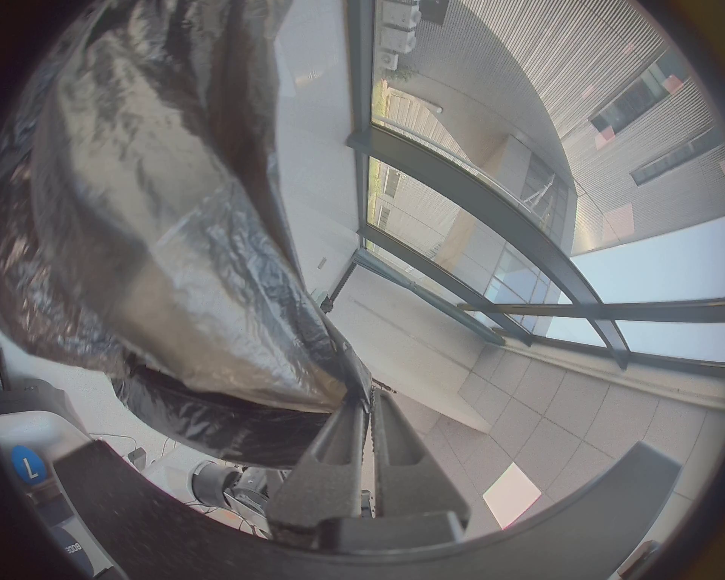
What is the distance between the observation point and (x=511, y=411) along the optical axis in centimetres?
209.3

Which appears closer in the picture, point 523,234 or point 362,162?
point 523,234

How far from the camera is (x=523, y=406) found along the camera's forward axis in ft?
6.421

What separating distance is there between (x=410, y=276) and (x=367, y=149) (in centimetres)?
231.1

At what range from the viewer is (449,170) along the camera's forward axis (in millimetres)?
854

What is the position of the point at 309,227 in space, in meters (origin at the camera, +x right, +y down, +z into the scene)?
(-0.332, -0.381, 1.155)

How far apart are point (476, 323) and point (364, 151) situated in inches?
125.08

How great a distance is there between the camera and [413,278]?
3030 millimetres

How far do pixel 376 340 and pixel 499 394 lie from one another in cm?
226.3

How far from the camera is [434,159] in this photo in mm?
856

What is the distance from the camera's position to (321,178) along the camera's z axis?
36.23 inches

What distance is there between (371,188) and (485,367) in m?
3.611

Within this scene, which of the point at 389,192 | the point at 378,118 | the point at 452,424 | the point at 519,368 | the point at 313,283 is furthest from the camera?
the point at 452,424

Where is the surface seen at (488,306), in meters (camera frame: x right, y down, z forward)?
(1.615, 0.210, 2.252)

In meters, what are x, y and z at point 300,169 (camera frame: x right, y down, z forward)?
(-0.264, -0.509, 0.728)

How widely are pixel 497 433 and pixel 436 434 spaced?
154.1cm

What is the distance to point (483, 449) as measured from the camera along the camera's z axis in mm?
2080

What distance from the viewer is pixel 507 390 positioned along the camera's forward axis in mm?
2396

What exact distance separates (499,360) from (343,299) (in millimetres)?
2998

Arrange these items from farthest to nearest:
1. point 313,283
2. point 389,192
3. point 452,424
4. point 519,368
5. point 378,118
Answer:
point 452,424 > point 519,368 > point 313,283 > point 389,192 > point 378,118

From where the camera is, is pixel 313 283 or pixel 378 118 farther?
pixel 313 283

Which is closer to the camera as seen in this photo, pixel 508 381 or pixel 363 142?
pixel 363 142

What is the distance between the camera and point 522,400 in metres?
2.032
